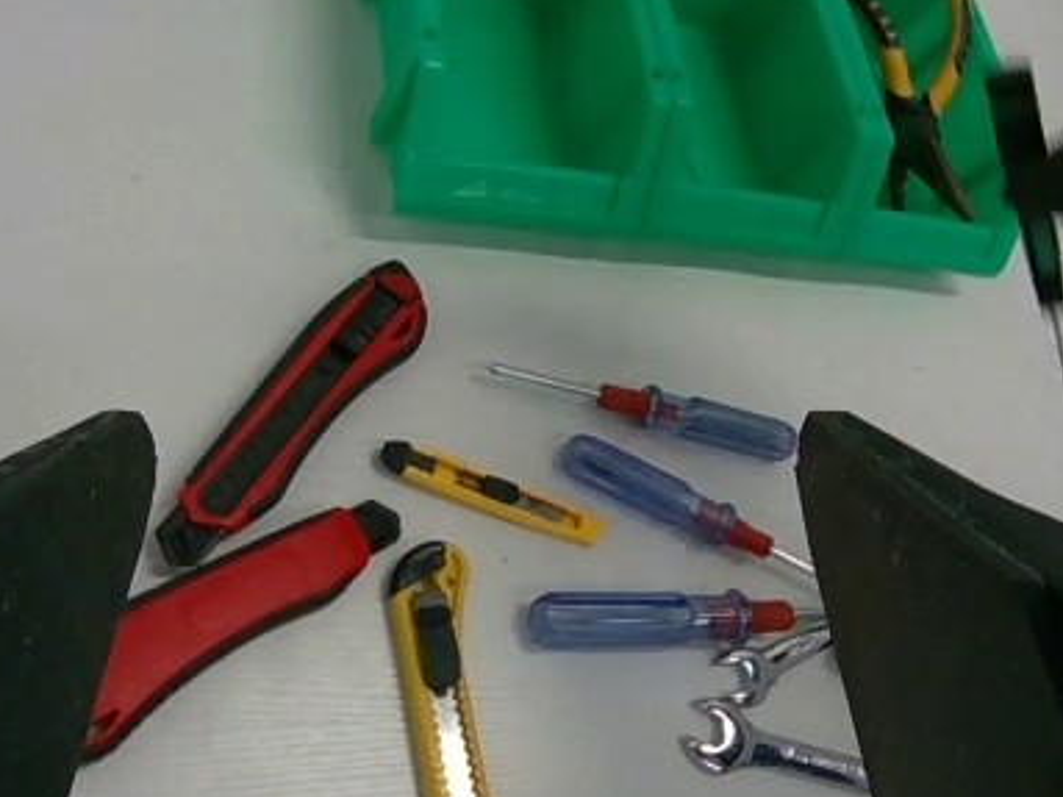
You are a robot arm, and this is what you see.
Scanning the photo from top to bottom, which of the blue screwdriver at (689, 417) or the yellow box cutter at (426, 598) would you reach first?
the blue screwdriver
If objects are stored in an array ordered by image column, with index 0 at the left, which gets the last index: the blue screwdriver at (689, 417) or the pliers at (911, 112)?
the pliers
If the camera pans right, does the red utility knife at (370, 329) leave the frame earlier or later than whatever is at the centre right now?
earlier
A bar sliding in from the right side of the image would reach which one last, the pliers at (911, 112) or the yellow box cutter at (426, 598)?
the yellow box cutter
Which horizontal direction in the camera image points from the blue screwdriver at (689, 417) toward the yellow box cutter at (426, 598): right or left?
left
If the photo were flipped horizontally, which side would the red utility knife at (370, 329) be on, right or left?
right
